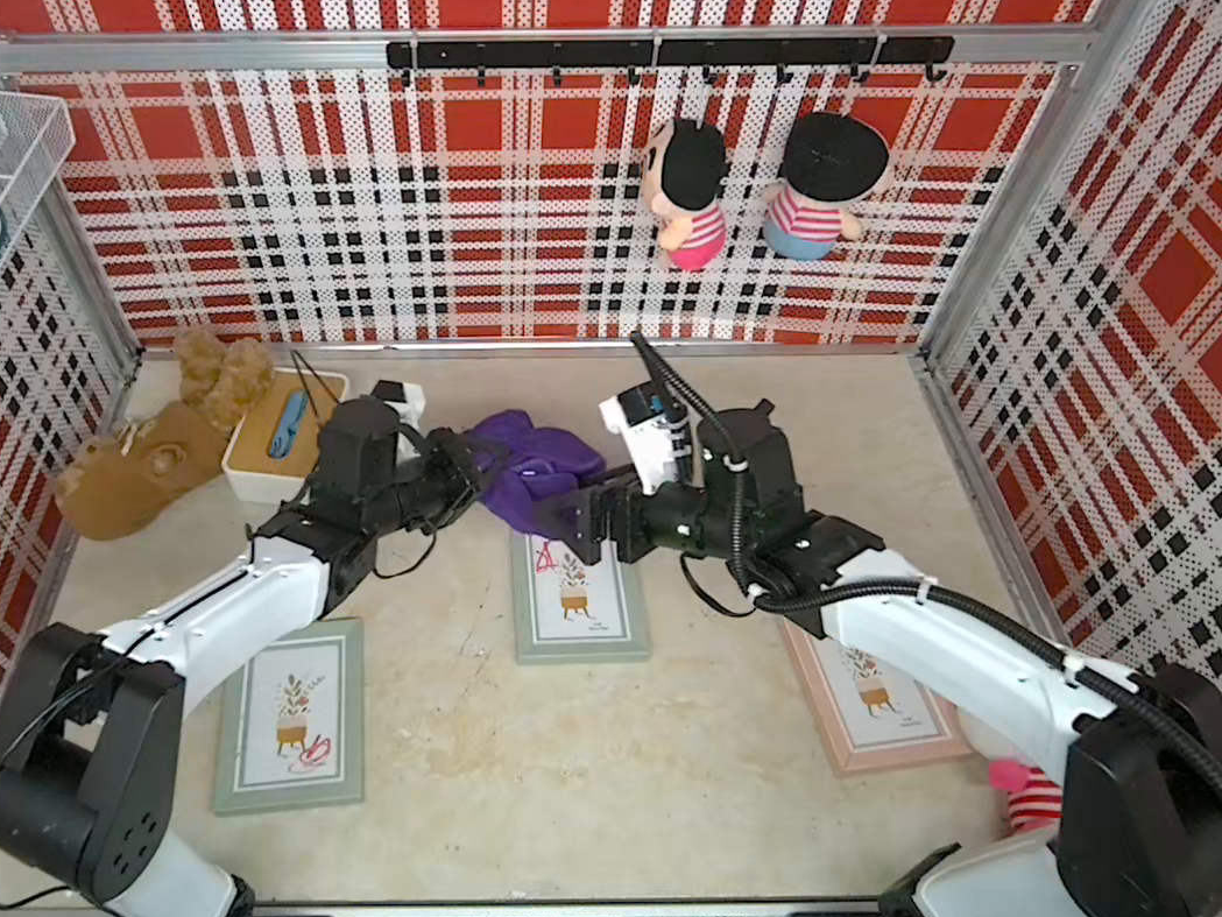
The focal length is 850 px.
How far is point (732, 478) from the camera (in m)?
0.63
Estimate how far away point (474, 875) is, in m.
0.80
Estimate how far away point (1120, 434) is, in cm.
91.9
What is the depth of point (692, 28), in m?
0.92
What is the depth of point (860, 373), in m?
1.23
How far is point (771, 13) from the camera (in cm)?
90.7
